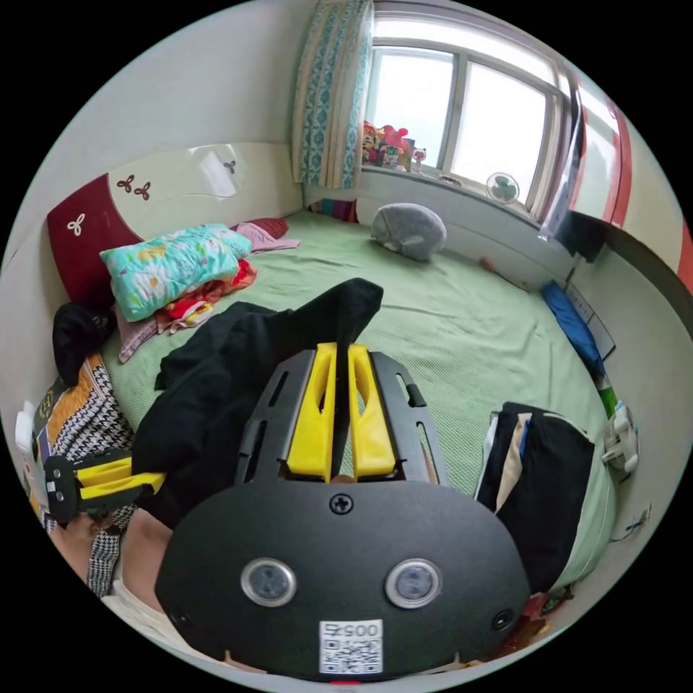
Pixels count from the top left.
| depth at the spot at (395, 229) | 87.6 centimetres. |
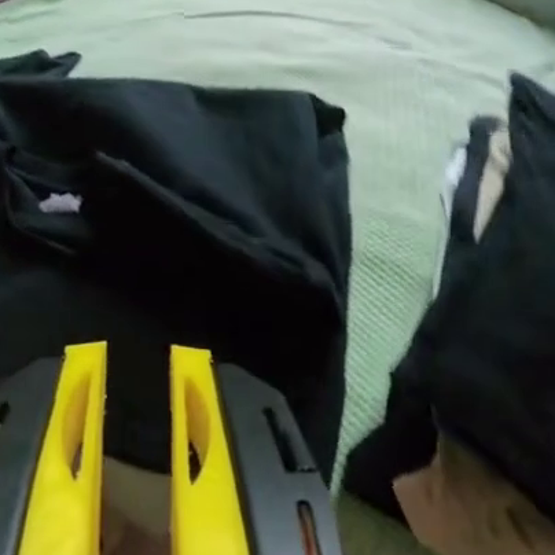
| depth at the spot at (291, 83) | 45.1 centimetres. |
